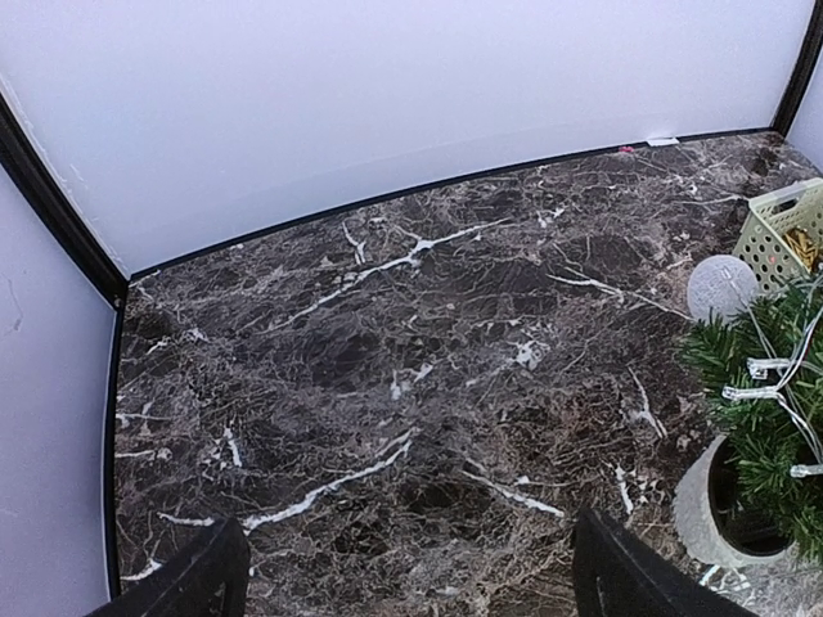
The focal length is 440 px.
Query: Is the white ball to your left, gripper-wise?
Result: No
Query: Is the marble less than 13 cm from where the fingers end?
Result: No
Query: 30 cm forward along the gripper axis — would that still leave it short of the white ball?
Result: No
Query: As seen by the hand camera, should the hand move up or down to line up on the white ball?
Result: up
